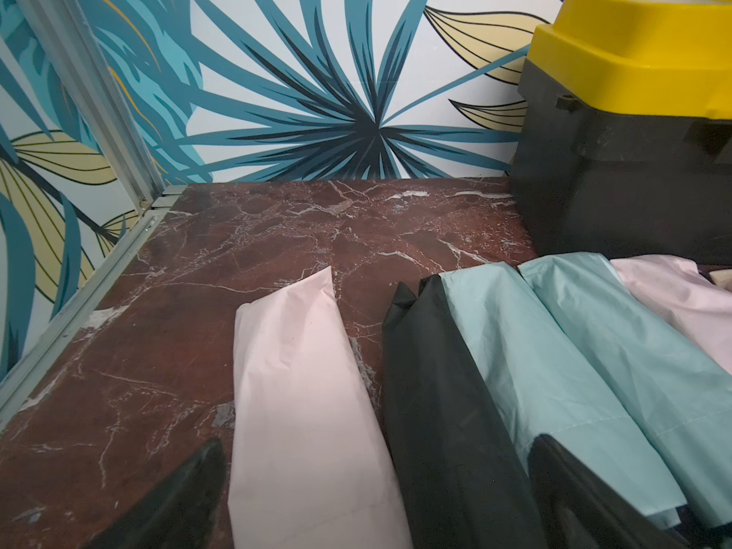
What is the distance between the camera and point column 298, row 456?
About 16.1cm from the camera.
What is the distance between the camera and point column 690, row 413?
About 15.8cm from the camera.
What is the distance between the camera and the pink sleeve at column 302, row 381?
About 19.0cm from the camera.
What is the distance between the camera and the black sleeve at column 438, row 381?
About 16.0cm from the camera.
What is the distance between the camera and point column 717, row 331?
About 20.1cm from the camera.
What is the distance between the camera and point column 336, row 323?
About 22.3cm from the camera.
